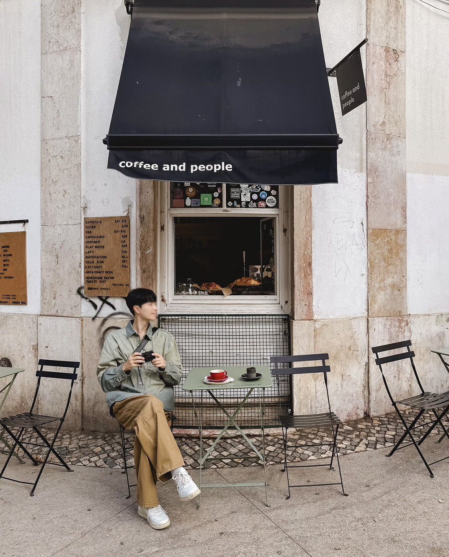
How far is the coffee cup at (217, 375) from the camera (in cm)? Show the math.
Edges: (207, 377), (227, 377)
True size ≈ 17.1 cm
Apparent size = 227 − 207 = 20 px
Focal length ≈ 440 px
Distance from the camera = focal length × true size / apparent size = 440 × 17.1 / 20 = 376.2 cm
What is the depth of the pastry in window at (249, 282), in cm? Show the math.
Edges: (233, 282), (261, 282)
True size ≈ 36.1 cm
Apparent size = 261 − 233 = 28 px
Distance from the camera = focal length × true size / apparent size = 440 × 36.1 / 28 = 567.3 cm
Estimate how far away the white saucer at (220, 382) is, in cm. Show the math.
Edges: (203, 380), (234, 380)
True size ≈ 25.5 cm
Apparent size = 234 − 203 = 31 px
Distance from the camera = focal length × true size / apparent size = 440 × 25.5 / 31 = 361.9 cm
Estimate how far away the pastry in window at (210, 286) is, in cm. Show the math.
Edges: (200, 287), (221, 288)
True size ≈ 27.2 cm
Apparent size = √((221 − 200)² + (288 − 287)²) = 21 px
Distance from the camera = focal length × true size / apparent size = 440 × 27.2 / 21 = 569.9 cm
